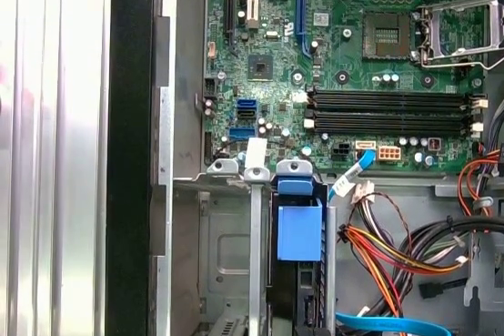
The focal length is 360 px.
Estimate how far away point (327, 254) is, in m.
0.185
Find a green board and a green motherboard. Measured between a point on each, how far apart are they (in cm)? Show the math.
Green board: at (332, 15), depth: about 31.6 cm
Green motherboard: at (347, 58), depth: about 31.6 cm
Offset in the image plane: about 4.0 cm
Depth offset = 31.6 - 31.6 = 0.0 cm
Straight-line distance = sqrt(offset in the image plane^2 + depth offset^2) = sqrt(4.0^2 + 0.0^2) = 4.0 cm
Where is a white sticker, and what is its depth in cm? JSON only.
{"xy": [257, 145], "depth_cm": 25.8}
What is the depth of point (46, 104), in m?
0.327
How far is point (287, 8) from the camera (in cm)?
31.6
